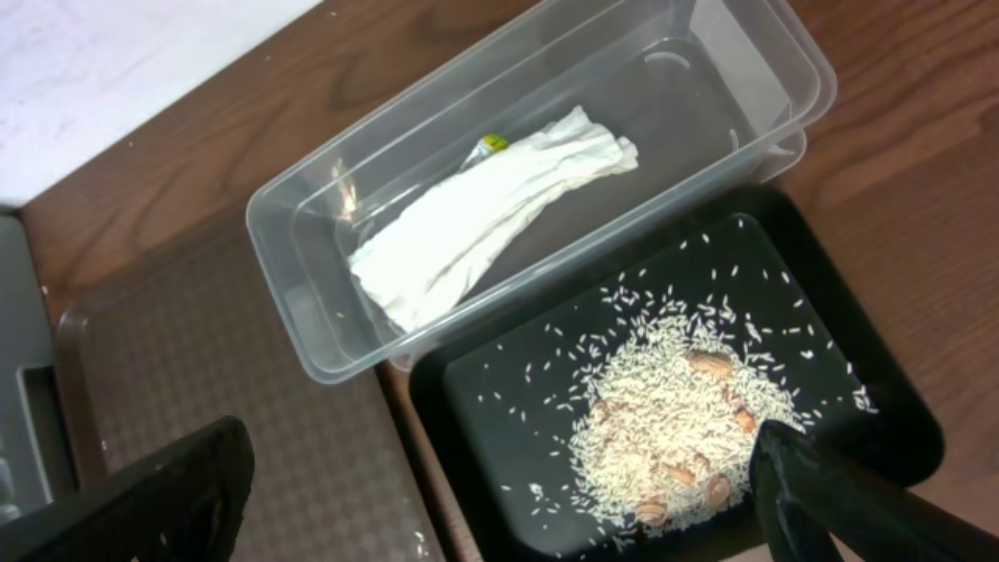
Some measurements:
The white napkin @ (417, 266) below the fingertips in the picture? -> no
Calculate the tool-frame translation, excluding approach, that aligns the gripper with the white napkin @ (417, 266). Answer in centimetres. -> left by 5.5 centimetres; down by 6.6 centimetres
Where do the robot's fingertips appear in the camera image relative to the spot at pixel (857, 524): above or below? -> above
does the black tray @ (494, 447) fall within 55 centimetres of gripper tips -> yes
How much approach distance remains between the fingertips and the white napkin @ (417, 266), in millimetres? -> ~249 millimetres
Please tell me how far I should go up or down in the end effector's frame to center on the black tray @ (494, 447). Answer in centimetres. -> down by 19.0 centimetres
